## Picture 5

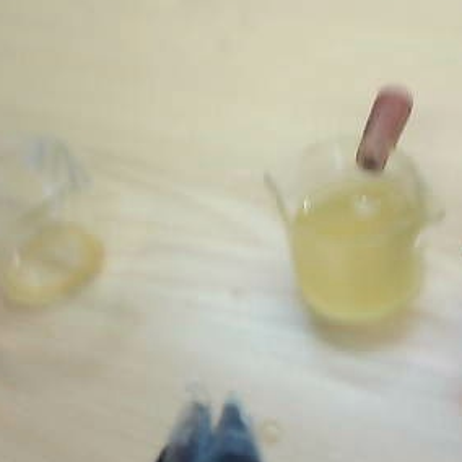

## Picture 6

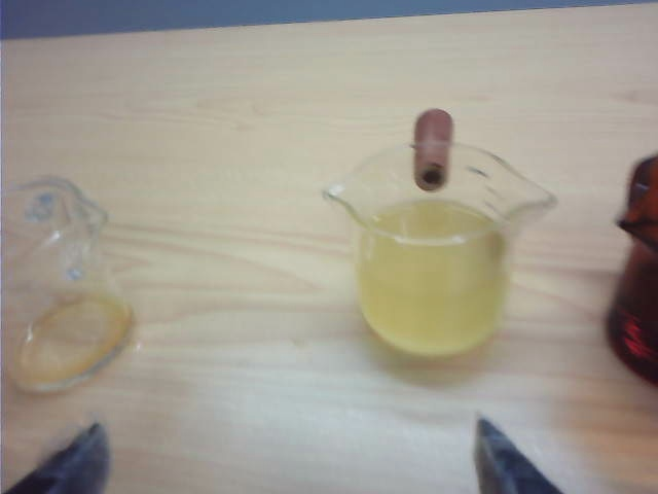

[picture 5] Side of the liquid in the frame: right.
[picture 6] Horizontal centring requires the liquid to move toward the right.
